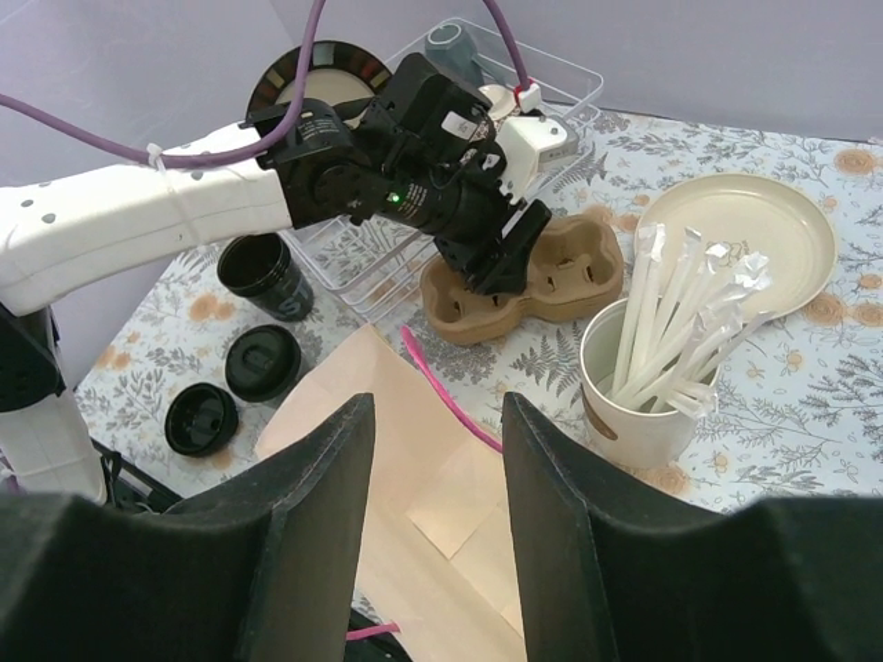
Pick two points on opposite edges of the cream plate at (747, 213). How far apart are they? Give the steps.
Real span ≈ 19.7 cm
Edge pixels: (653, 203), (830, 278)
Span in pixels = √((830 − 653)² + (278 − 203)²) = 192 px
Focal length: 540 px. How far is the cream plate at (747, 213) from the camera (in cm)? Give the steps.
Depth = focal length × real span / span in pixels = 540 × 19.7 / 192 = 55.4 cm
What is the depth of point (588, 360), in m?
0.462
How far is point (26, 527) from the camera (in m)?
0.033
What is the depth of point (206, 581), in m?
0.050
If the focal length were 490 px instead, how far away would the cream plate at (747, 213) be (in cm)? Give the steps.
Depth = focal length × real span / span in pixels = 490 × 19.7 / 192 = 50.3 cm
